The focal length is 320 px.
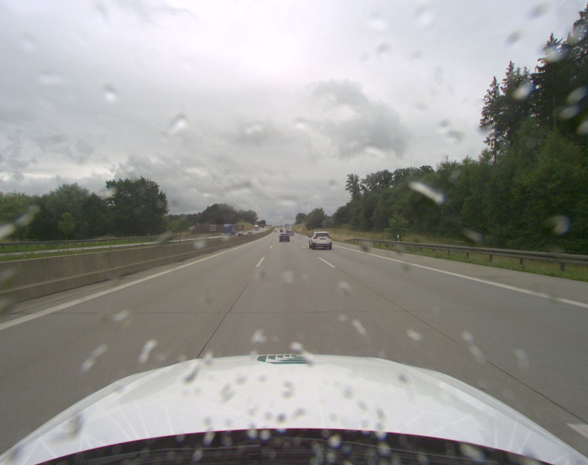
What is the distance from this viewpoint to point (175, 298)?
759cm

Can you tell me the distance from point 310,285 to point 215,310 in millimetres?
3754

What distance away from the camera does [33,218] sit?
5714 cm

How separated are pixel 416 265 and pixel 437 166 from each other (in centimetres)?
4782

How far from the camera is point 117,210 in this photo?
224 feet

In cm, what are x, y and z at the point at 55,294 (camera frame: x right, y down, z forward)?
(-627, 160, 820)

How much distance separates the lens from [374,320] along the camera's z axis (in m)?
5.66

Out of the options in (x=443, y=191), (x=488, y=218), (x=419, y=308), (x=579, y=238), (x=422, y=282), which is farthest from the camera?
(x=443, y=191)

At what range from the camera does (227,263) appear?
16432 millimetres

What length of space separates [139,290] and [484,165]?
165ft

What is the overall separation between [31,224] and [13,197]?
7396 mm

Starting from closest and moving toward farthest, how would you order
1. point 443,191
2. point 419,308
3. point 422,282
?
point 419,308 < point 422,282 < point 443,191

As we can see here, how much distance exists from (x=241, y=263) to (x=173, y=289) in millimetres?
7871

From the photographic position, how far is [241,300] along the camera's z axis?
729 cm

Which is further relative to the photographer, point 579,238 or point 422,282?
point 579,238

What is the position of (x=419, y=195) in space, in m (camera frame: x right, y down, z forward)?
(24.10, -7.05, 63.96)

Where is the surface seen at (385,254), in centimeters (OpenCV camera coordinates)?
(597, 147, 2175)

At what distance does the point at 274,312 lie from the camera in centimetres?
615

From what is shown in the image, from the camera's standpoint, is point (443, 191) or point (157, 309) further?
point (443, 191)

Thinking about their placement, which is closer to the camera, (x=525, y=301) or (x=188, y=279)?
(x=525, y=301)

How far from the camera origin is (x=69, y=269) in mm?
9103

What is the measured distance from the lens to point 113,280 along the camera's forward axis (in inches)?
418

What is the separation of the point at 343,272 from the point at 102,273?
8.58m
